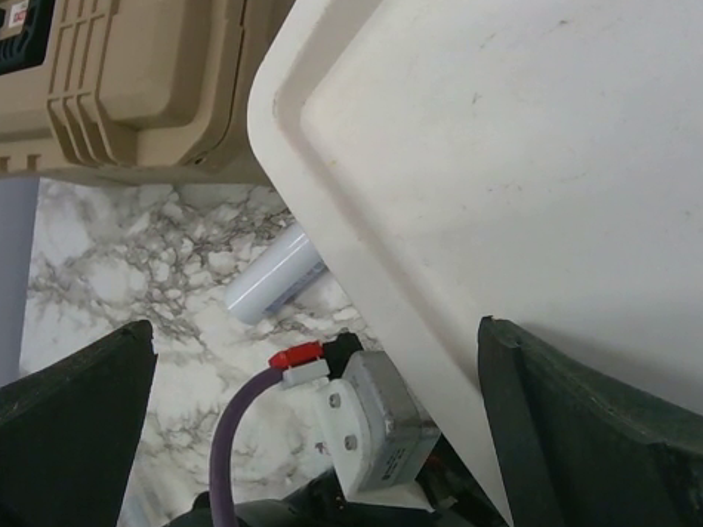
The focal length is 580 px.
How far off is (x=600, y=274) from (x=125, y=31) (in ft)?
0.95

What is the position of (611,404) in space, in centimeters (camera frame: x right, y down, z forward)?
(3.9, 2.1, 8.8)

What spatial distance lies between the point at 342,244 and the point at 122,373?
75mm

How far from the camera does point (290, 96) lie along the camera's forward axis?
198mm

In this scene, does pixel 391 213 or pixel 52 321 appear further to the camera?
pixel 52 321

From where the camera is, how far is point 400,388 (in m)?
0.22

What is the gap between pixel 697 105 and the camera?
132 millimetres

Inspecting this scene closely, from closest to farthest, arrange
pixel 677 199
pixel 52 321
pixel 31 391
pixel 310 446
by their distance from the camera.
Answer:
pixel 31 391, pixel 677 199, pixel 310 446, pixel 52 321

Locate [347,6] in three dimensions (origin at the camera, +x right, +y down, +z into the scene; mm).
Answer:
(-1, -82, 184)

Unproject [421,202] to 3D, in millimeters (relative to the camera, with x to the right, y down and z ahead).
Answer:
(20, -18, 171)

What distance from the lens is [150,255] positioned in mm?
634

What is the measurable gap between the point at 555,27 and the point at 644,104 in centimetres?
3.3

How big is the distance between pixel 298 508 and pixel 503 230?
7.76 inches

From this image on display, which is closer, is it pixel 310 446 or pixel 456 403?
pixel 456 403

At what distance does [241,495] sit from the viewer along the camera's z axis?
1.688 ft

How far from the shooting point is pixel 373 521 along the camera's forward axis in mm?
278

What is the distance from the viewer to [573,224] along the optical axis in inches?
5.70

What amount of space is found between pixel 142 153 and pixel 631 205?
0.944ft

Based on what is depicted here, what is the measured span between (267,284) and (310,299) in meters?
0.04

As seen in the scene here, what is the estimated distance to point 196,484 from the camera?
0.55 m

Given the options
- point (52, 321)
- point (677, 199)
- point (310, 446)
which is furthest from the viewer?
point (52, 321)

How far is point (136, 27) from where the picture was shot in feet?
1.03

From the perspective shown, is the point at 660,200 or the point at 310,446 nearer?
the point at 660,200
